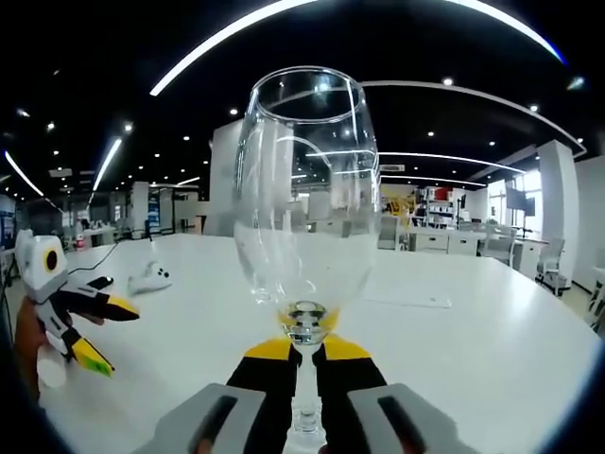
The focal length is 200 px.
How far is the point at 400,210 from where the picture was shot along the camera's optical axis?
2.37 metres

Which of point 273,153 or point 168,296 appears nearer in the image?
point 273,153

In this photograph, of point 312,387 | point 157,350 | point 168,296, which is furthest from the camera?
point 168,296

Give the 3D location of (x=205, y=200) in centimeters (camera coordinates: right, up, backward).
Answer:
(-173.2, 70.5, -313.9)

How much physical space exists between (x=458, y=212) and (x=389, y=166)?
2278 mm

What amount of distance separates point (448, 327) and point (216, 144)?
11.400ft

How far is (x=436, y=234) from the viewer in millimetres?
2021

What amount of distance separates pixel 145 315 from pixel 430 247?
2.54m

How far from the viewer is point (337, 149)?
2.88 inches

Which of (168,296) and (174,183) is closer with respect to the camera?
(168,296)

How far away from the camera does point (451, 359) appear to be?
189 millimetres

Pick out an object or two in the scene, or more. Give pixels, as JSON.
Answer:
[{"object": "stemmed glass", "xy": [304, 190]}]

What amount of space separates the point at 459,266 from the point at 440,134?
3952 mm

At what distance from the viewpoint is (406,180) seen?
16.107 feet

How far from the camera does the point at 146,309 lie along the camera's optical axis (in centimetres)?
31.0

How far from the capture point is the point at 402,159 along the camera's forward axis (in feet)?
15.76

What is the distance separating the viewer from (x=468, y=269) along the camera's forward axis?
59.2 cm

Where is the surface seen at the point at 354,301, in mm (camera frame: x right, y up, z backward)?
(109, -136, -423)
